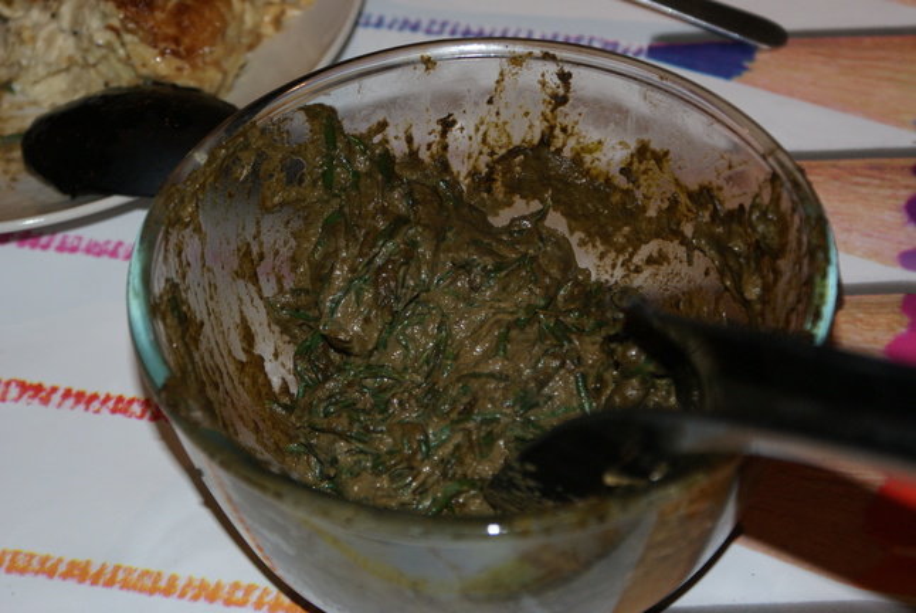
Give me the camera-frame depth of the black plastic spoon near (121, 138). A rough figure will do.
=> approx. 43 centimetres
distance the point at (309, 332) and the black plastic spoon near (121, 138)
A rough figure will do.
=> approx. 10 centimetres
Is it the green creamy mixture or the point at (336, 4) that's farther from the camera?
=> the point at (336, 4)
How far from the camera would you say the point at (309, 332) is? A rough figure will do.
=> approx. 39 centimetres
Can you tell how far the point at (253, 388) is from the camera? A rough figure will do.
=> approx. 37 centimetres
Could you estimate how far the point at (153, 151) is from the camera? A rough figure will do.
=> approx. 43 centimetres
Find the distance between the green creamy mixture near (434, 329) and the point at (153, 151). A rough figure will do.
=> approx. 11 centimetres
